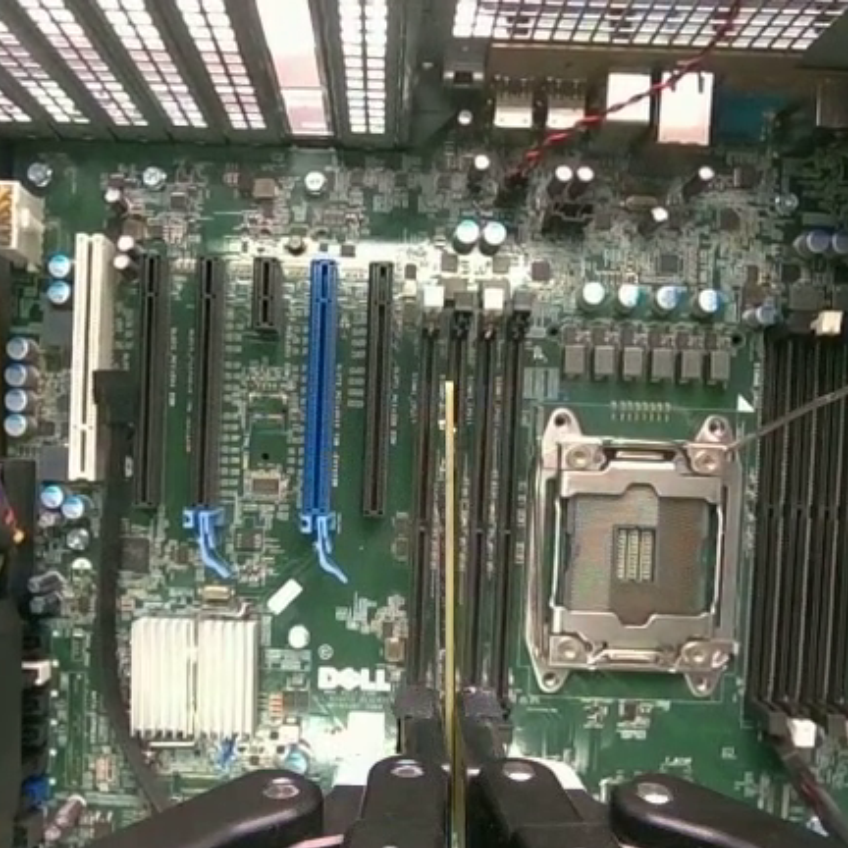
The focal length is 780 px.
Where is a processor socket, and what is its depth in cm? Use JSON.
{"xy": [633, 529], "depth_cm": 28.2}
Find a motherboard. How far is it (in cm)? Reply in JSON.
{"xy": [368, 344], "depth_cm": 28.1}
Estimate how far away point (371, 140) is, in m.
0.27
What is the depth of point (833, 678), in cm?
28.2
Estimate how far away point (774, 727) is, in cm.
26.5
